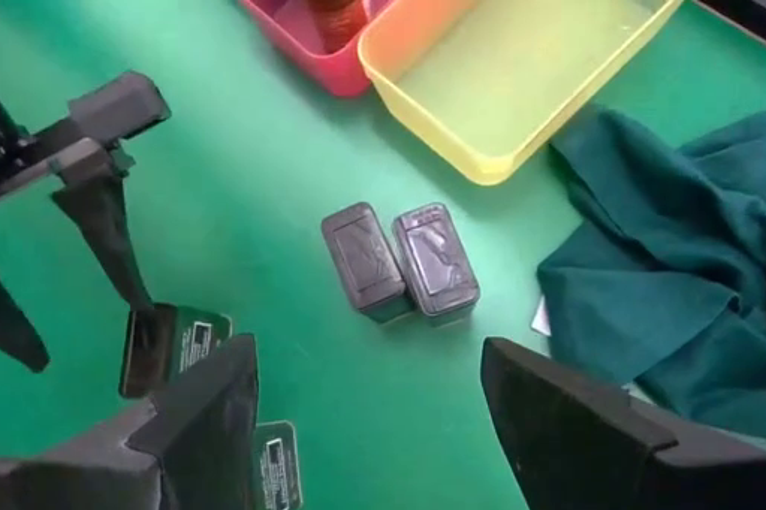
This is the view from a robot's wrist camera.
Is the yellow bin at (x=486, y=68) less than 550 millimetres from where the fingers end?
Yes
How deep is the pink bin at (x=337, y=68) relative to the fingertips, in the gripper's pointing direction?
Something like 0.26 metres.
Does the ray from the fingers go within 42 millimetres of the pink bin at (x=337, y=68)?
No
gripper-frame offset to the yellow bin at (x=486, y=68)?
Move the gripper 0.10 metres right, 0.07 metres up and 0.29 metres forward.
